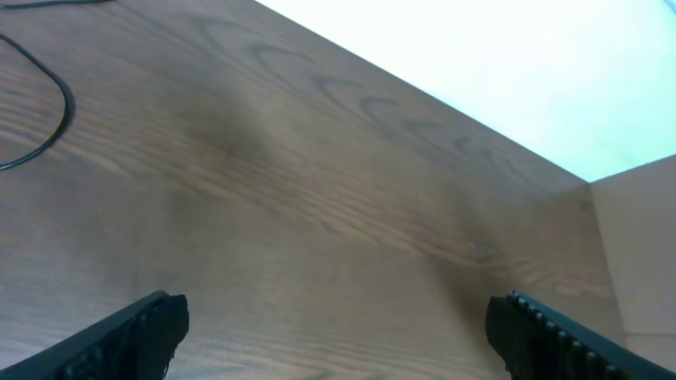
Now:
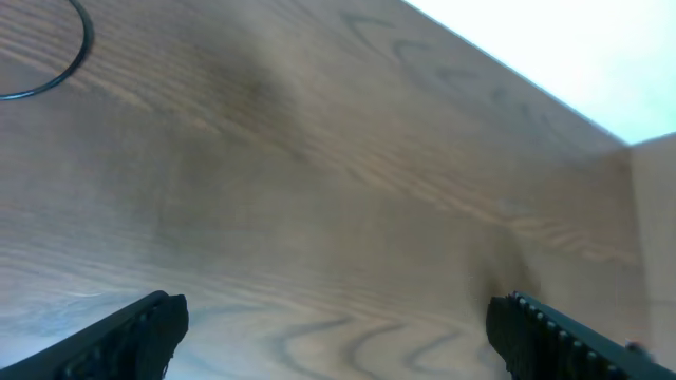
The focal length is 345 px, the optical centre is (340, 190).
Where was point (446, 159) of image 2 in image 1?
[417, 207]
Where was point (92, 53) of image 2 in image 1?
[72, 125]
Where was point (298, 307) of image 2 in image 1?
[276, 365]
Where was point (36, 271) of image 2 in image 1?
[0, 347]
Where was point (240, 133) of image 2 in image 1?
[216, 193]
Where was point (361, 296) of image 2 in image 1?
[340, 348]
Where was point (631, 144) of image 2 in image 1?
[590, 181]
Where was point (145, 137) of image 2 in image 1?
[122, 202]
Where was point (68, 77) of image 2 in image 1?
[47, 148]
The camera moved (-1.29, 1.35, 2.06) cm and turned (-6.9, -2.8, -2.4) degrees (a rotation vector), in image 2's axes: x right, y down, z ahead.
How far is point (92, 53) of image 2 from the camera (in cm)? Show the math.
Match in image 1: (72, 125)
Lens distortion: small
Corrected for the turn = (72, 125) rotated by (6.9, 2.8, 2.4) degrees = (94, 73)
Parallax in y = 73 - 53 = 20 px
Pixels from centre = 73 - 190 = -117 px
Depth = (focal length * move down - pixels from centre * move ahead) / parallax = (345 * 1.35 - (-117) * 2.06) / 20 = (465.75 - (-241.02)) / 20 = 706.77 / 20 = 35.3 cm
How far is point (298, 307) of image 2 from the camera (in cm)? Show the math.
Match in image 1: (276, 365)
Lens distortion: small
Corrected for the turn = (276, 365) rotated by (6.9, 2.8, 2.4) degrees = (290, 312)
Parallax in x = 290 - 298 = -8 px, too small to triangulate
Estimated depth ≈ 40.0 cm
